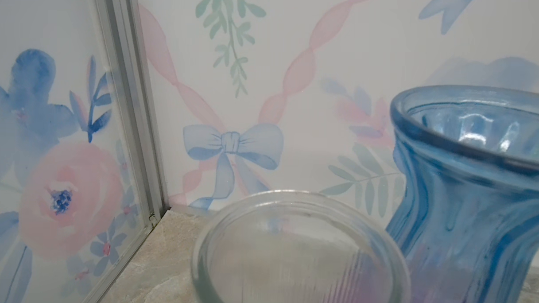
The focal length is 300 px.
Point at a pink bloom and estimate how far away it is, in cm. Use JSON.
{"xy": [71, 200], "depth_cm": 33.3}
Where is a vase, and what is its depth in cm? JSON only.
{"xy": [513, 163], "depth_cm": 10.1}
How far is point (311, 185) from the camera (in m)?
0.41
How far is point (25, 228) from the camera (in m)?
0.28
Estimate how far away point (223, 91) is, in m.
0.38
